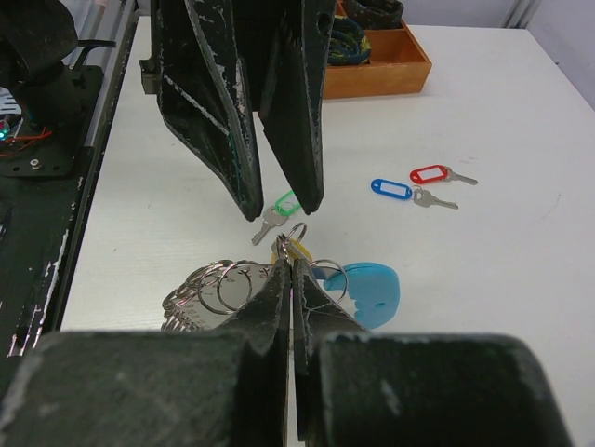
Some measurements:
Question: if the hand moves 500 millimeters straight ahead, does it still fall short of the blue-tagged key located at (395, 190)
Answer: no

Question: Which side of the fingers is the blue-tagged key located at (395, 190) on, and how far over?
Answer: 117 millimeters right.

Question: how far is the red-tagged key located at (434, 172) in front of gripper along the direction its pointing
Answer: The red-tagged key located at (434, 172) is 248 millimeters ahead.

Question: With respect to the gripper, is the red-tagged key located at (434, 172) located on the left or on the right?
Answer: That's right.

